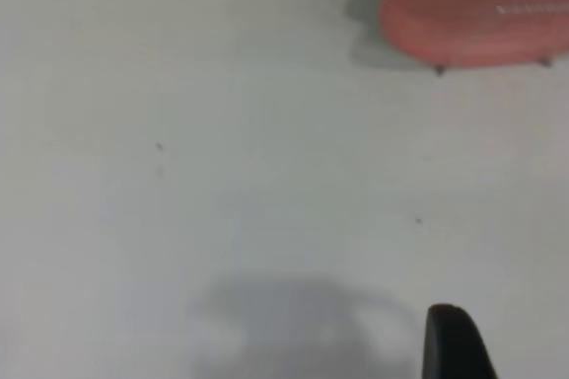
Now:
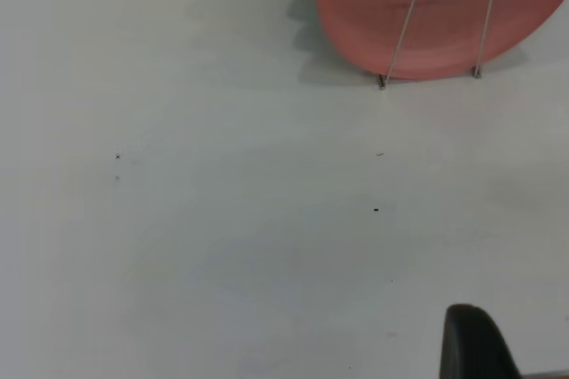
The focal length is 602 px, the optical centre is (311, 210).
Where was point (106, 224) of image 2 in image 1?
[139, 230]
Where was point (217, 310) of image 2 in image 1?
[253, 333]
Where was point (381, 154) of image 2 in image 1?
[429, 159]
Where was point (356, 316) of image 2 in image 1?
[390, 348]
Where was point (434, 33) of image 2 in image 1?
[507, 23]
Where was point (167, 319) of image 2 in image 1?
[204, 340]
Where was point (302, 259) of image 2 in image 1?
[338, 281]
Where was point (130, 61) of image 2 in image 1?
[152, 20]
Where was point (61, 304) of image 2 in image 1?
[100, 318]
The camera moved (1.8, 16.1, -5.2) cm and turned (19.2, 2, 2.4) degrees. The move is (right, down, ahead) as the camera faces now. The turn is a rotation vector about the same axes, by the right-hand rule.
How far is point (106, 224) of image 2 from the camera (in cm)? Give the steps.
Same point in image 1: (139, 230)
Lens distortion: small
With the camera's turn undone = (139, 230) rotated by (-19.2, -2, -2.4) degrees = (108, 452)
Shift in y = 452 - 224 = 228 px
Pixels from centre = 452 - 210 = 242 px
Depth = (focal length × move down - pixels from centre × move ahead) / shift = (602 × 16.1 - 242 × (-5.2)) / 228 = (9692.2 - (-1258.4)) / 228 = 10950.6 / 228 = 48.0 cm
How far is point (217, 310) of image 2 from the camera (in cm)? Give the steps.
Same point in image 1: (253, 333)
Lens distortion: small
With the camera's turn undone = (253, 333) rotated by (-19.2, -2, -2.4) degrees = (232, 573)
Shift in y = 573 - 310 = 263 px
Pixels from centre = 573 - 210 = 363 px
Depth = (focal length × move down - pixels from centre × move ahead) / shift = (602 × 16.1 - 363 × (-5.2)) / 263 = (9692.2 - (-1887.6)) / 263 = 11579.8 / 263 = 44.0 cm
